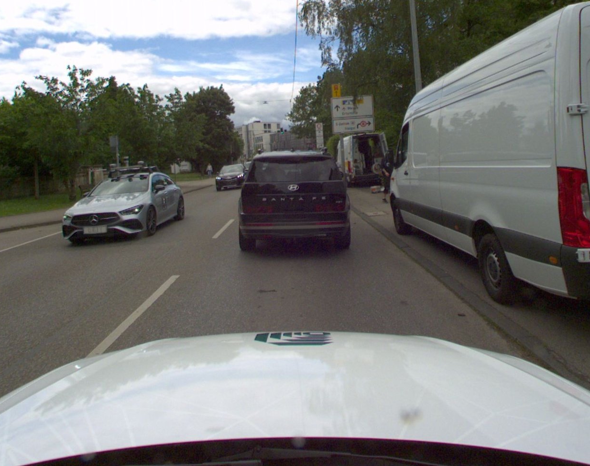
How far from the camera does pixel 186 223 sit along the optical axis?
12.1 m

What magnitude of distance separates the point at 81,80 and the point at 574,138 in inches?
841

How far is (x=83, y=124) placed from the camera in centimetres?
2055

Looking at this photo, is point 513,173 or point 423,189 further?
point 423,189

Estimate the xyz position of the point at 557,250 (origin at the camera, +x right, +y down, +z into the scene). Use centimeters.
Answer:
(196, 11, 358)

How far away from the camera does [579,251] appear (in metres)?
3.40

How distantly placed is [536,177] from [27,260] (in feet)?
27.8

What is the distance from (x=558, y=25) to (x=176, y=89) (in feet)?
106

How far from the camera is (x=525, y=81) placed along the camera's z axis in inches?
150

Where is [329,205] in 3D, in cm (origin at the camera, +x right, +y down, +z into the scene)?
(53, -45, 732)

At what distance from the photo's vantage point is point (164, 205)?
447 inches

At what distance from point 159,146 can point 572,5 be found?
3110 cm

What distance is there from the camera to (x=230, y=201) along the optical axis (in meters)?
17.9

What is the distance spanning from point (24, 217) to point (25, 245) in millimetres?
6844

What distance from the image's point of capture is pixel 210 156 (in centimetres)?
5710

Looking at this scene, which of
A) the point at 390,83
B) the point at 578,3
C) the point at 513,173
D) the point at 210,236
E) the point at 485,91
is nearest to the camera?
the point at 578,3

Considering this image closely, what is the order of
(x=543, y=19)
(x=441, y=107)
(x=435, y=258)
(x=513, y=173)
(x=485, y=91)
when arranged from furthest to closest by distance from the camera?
1. (x=435, y=258)
2. (x=441, y=107)
3. (x=485, y=91)
4. (x=513, y=173)
5. (x=543, y=19)

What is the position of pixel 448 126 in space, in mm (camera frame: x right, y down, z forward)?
(1911, -1312, 5688)

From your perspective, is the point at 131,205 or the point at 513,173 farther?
the point at 131,205

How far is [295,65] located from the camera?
21.8 m

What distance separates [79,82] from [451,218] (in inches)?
773

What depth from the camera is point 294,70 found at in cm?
2313
